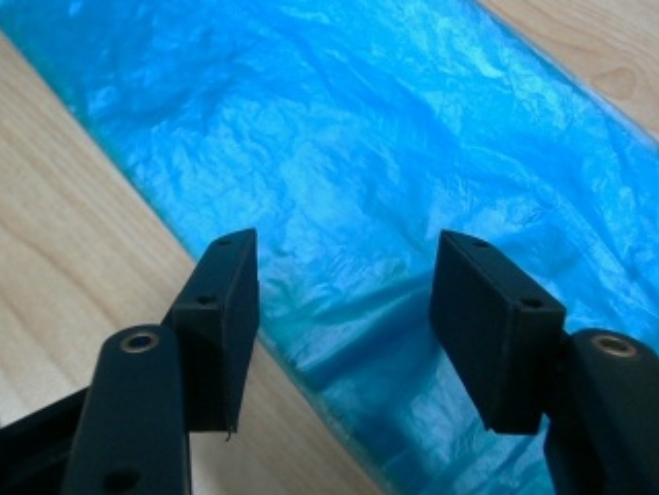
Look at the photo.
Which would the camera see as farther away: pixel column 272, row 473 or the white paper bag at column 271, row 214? I'd need a view that shows the white paper bag, and this one doesn't.
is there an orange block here No.
